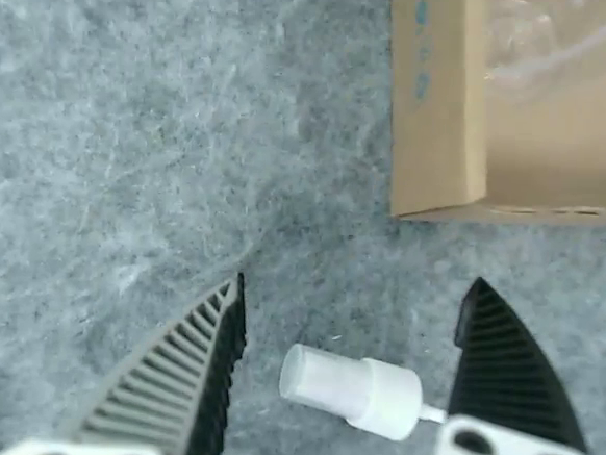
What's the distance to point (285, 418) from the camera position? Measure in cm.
15.4 cm.
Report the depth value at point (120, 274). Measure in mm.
150 mm.
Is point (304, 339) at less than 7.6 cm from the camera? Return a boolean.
False
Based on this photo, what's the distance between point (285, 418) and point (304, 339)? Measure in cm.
2.6 cm.
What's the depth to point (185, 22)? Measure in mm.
165 mm.
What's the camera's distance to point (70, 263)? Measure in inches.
5.8 in.
